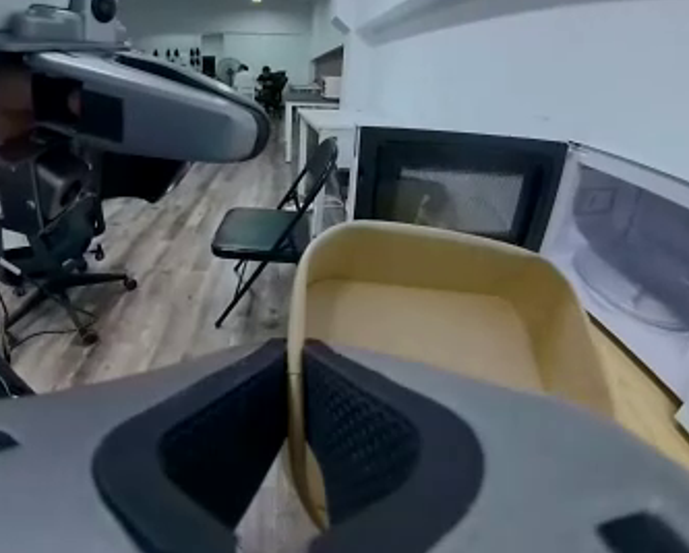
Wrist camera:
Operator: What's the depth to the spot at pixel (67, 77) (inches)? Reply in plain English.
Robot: Measured from the camera, the spot at pixel (67, 77) is 3.3 in away.
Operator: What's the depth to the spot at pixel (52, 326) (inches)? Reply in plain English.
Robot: Measured from the camera, the spot at pixel (52, 326) is 44.1 in away.
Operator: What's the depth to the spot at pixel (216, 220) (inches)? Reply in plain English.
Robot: Measured from the camera, the spot at pixel (216, 220) is 85.5 in away.
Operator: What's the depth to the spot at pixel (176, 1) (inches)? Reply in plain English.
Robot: Measured from the camera, the spot at pixel (176, 1) is 124.6 in away.
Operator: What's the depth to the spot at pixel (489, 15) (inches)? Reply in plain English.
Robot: Measured from the camera, the spot at pixel (489, 15) is 37.6 in away.
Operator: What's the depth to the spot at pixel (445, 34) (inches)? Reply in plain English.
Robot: Measured from the camera, the spot at pixel (445, 34) is 51.1 in away.
